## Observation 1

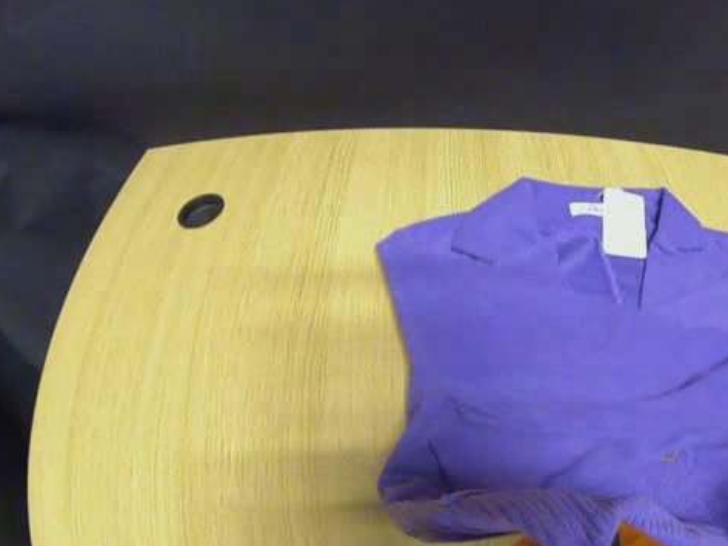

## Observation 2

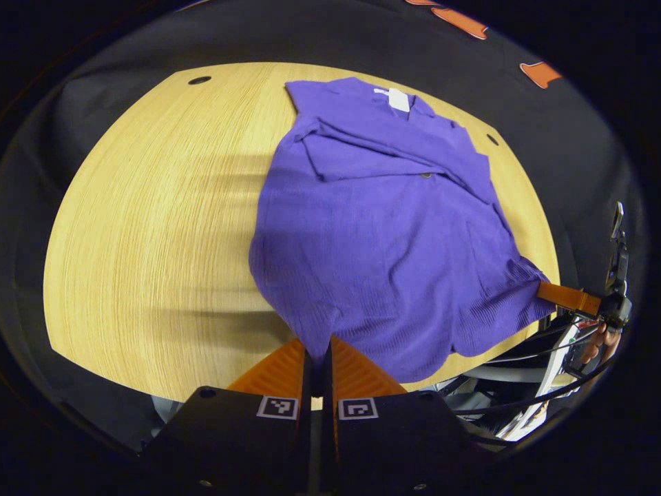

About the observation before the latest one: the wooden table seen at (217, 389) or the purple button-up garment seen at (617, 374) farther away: The wooden table
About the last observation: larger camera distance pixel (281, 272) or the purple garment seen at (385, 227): The purple garment seen at (385, 227)
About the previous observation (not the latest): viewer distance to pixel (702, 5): 37.5 cm
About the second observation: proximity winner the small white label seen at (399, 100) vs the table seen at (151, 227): The table
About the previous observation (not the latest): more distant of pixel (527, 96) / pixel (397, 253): Pixel (527, 96)
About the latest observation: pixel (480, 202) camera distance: 32.4 cm
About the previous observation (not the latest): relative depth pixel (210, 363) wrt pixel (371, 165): -15.9 cm
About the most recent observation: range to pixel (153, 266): 17.8 cm
